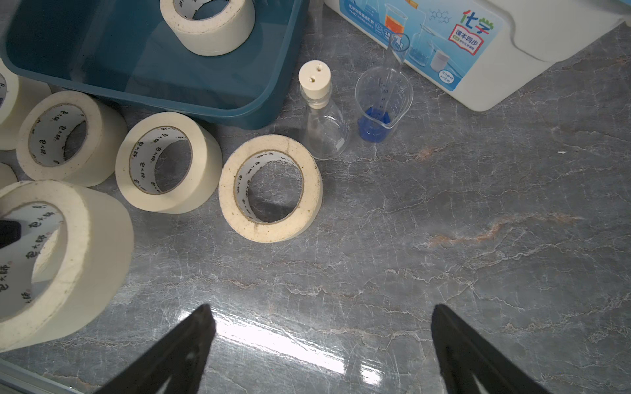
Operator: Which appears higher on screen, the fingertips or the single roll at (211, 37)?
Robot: In the photo, the single roll at (211, 37) appears higher than the fingertips.
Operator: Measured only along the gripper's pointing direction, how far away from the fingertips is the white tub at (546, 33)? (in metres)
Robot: 0.137 m more.
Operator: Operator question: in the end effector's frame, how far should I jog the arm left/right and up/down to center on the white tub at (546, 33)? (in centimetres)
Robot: Shift 16.8 cm to the right and 11.2 cm up.
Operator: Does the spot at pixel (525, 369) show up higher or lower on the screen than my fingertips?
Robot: In the image, the spot at pixel (525, 369) appears lower than the fingertips.
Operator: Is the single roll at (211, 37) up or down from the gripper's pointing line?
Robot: The gripper should go up.
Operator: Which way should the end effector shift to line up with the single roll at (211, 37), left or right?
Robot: Left, no doubt.
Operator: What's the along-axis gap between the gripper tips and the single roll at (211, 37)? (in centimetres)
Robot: About 28.2 cm along the axis.
